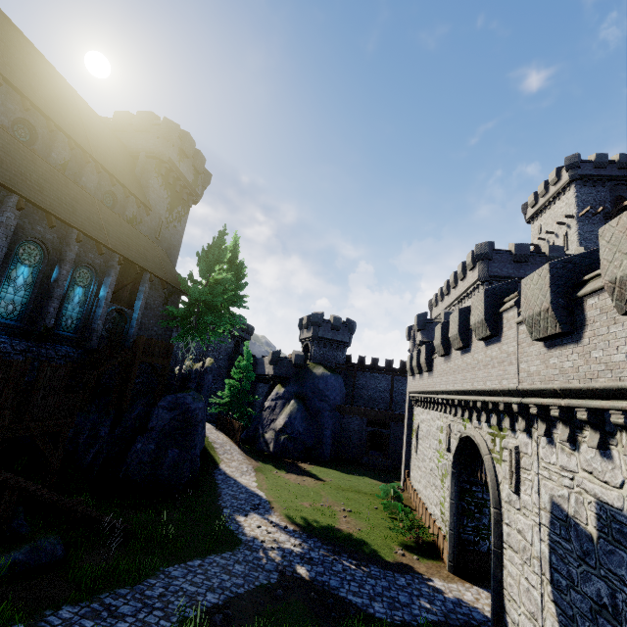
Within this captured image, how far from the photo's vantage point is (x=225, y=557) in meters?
13.3

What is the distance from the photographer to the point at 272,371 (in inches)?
1647

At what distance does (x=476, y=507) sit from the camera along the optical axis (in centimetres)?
1551

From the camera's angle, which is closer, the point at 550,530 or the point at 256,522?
the point at 550,530

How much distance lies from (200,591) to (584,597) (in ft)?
35.0

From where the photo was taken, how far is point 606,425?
6902mm

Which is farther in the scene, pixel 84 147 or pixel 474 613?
pixel 84 147

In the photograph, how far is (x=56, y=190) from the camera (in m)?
15.9

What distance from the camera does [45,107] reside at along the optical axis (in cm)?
1719

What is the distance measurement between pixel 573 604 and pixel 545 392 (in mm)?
4825

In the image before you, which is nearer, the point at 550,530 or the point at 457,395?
the point at 550,530

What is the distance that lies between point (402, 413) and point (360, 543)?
20830 mm

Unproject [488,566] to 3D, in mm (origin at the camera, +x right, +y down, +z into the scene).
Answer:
(8267, 11972, 14820)

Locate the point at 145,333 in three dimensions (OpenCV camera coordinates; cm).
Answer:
(-1222, 146, 2280)

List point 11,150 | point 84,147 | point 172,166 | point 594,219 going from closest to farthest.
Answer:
point 11,150
point 84,147
point 172,166
point 594,219

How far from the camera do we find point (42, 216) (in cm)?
1481

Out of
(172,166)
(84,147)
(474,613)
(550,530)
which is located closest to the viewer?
(550,530)

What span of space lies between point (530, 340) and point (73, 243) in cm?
2040

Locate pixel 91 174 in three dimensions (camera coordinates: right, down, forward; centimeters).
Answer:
(-1439, -899, 2033)

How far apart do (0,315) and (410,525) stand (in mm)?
23109

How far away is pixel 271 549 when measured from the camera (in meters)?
14.8

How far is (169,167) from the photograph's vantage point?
90.7 feet

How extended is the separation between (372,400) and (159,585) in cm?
3596
